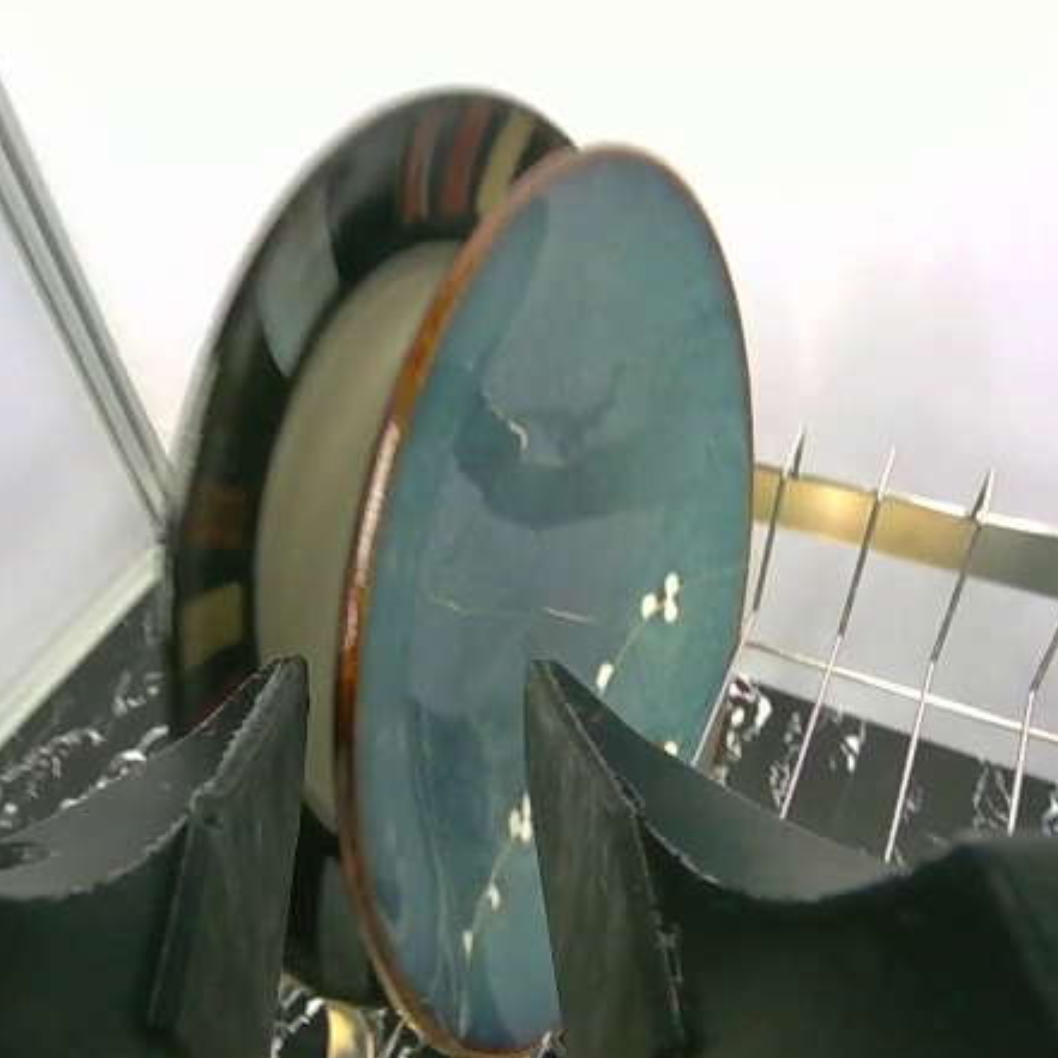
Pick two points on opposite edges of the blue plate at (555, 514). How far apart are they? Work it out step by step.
Actual span ≈ 19.6 cm
Edges: (453, 1055), (634, 151)
Span in pixels = √((634 − 453)² + (1055 − 151)²) = 922 px
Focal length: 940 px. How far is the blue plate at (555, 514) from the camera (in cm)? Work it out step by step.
Depth = focal length × actual span ÷ span in pixels = 940 × 19.6 ÷ 922 = 20.0 cm
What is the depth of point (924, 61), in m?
0.373
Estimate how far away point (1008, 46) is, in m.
0.356
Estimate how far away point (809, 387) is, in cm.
50.6
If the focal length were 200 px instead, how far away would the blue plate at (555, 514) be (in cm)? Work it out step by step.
Depth = focal length × actual span ÷ span in pixels = 200 × 19.6 ÷ 922 = 4.3 cm
